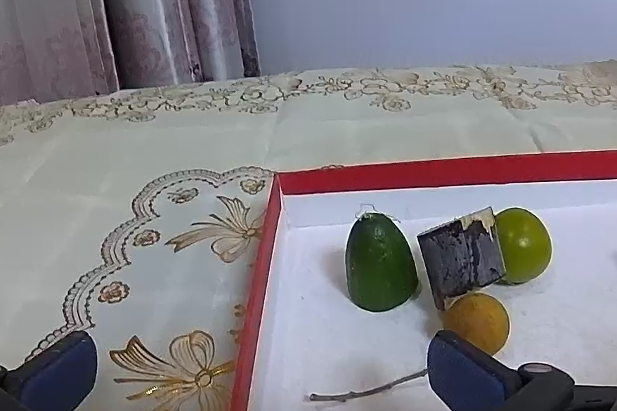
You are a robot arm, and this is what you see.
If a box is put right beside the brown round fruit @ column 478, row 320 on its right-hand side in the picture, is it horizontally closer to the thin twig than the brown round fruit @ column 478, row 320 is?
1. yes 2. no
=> 2. no
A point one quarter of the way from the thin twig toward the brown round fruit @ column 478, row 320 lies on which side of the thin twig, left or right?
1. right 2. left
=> 1. right
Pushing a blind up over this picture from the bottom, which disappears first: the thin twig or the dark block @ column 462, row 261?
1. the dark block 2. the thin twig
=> 2. the thin twig
